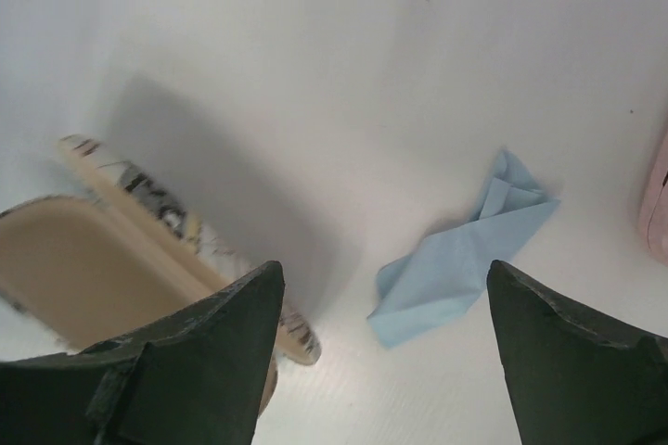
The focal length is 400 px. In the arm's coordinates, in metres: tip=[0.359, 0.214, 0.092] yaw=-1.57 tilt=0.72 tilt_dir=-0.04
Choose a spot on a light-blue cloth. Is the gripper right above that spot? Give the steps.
Light-blue cloth: pixel (429, 283)
Spot straight below the gripper: (379, 227)
Gap right in the image ~ 0.027 m
Gap up in the image ~ -0.029 m
Image right, in the arm's axes = (cos(yaw), sin(yaw)) = (cos(-1.57), sin(-1.57)) = (0.001, -1.000)
Image up, in the arm's axes = (-sin(yaw), cos(yaw)) = (1.000, 0.001)
Move = gap right * image right + gap up * image up = 0.027 * (0.001, -1.000) + (-0.029) * (1.000, 0.001) = (-0.029, -0.027) m
Goal = tip + move = (0.359, 0.214) + (-0.029, -0.027) = (0.330, 0.187) m
Length of the move = sqrt((-0.029)**2 + (-0.027)**2) = 0.040 m
Lined up (within 0.02 m)? 0.040 >= 0.02, so no
